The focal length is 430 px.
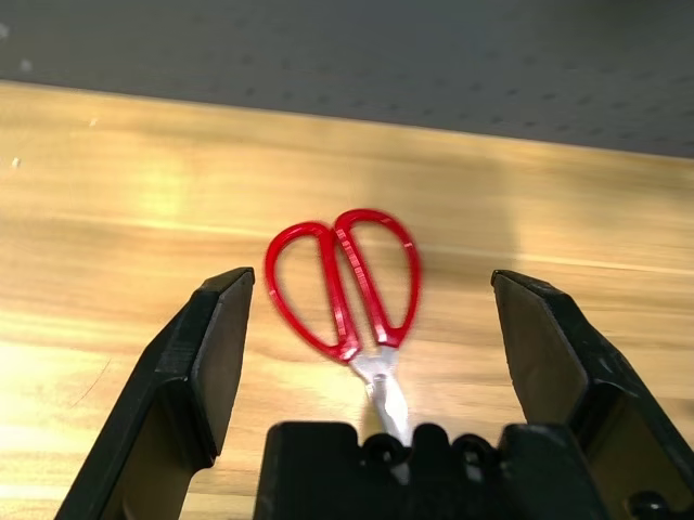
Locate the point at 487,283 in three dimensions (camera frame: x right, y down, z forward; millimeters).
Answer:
(86, 13, 254)

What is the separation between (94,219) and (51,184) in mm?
38

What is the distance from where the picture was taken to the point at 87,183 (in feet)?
0.851

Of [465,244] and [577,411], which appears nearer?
[577,411]

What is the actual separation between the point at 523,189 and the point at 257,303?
0.627 ft

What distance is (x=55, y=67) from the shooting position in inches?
10.62

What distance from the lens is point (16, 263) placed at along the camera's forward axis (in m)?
0.233

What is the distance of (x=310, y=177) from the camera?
0.278 metres

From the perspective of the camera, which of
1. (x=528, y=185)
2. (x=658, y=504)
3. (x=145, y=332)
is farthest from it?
(x=528, y=185)

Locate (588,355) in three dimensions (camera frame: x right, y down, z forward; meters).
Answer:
(0.047, 0.018, 0.082)

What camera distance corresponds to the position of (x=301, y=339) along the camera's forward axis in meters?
0.229

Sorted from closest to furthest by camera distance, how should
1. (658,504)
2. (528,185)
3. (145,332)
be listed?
(658,504)
(145,332)
(528,185)

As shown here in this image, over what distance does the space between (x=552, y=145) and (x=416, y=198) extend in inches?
4.54

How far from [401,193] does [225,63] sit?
13.6 centimetres

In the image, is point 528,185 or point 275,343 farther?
point 528,185

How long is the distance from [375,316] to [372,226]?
6.1 centimetres

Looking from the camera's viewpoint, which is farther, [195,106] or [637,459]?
[195,106]

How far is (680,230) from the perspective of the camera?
279 millimetres

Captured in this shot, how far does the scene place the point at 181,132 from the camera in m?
0.283

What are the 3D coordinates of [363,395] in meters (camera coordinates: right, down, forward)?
(0.010, 0.069, 0.218)

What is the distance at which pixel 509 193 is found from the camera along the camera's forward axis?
0.285 metres

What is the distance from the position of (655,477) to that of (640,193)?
0.937 feet

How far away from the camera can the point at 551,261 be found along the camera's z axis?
10.36 inches
